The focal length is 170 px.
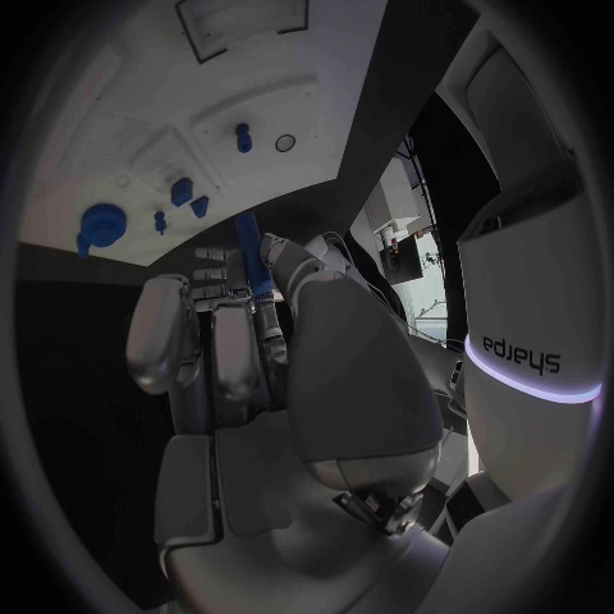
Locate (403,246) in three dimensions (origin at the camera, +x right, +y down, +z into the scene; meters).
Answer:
(1.017, -0.486, 1.528)

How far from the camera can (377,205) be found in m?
1.458

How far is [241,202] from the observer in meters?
0.238

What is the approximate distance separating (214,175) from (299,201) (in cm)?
17.6

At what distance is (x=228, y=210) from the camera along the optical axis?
0.241 meters

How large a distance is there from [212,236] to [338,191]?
10.03 inches

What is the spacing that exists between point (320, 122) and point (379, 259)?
65.16 inches

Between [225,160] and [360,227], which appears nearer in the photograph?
[225,160]

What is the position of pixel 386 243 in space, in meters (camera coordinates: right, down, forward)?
(0.896, -0.535, 1.664)

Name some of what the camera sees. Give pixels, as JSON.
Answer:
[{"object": "slim blue peg", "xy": [252, 262]}]

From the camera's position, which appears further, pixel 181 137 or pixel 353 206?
pixel 353 206

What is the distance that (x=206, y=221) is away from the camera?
243mm

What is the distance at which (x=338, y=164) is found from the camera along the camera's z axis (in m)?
0.225

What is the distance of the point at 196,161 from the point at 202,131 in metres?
0.033

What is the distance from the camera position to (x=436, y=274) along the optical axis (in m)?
2.770

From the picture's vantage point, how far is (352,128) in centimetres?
16.2

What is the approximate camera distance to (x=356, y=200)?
0.367 m

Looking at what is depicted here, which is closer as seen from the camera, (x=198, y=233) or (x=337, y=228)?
(x=198, y=233)
